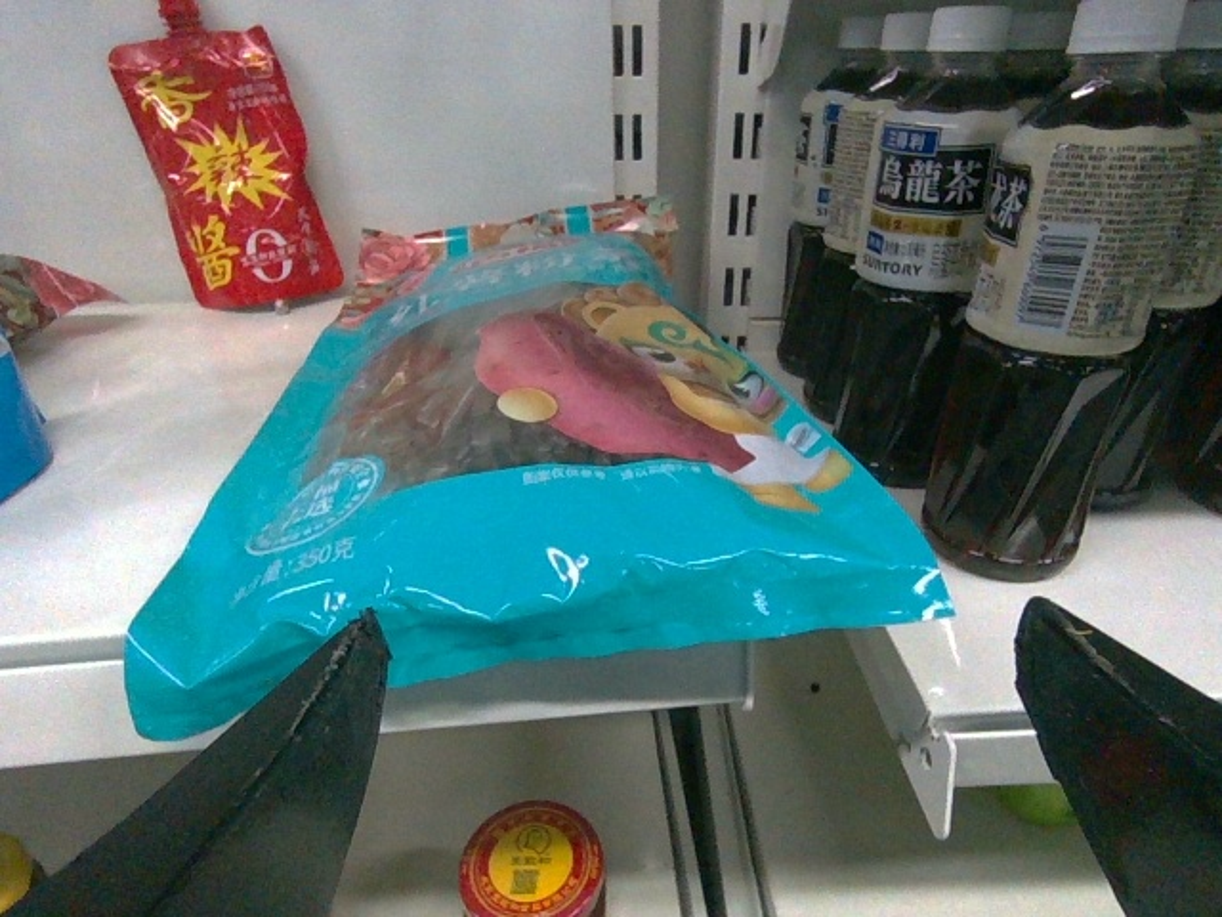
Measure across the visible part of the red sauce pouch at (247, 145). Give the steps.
Actual size: about 9.0 cm
Edges: (158, 179), (303, 124)
Apparent size = sqrt((303 - 158)^2 + (179 - 124)^2) = 155 px
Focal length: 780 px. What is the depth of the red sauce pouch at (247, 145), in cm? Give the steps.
Distance = focal length * actual size / apparent size = 780 * 9.0 / 155 = 45.3 cm
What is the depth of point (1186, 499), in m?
0.37
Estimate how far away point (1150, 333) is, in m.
0.32
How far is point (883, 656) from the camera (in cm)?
28.3
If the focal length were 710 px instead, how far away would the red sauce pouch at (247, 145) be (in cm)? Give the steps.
Distance = focal length * actual size / apparent size = 710 * 9.0 / 155 = 41.2 cm
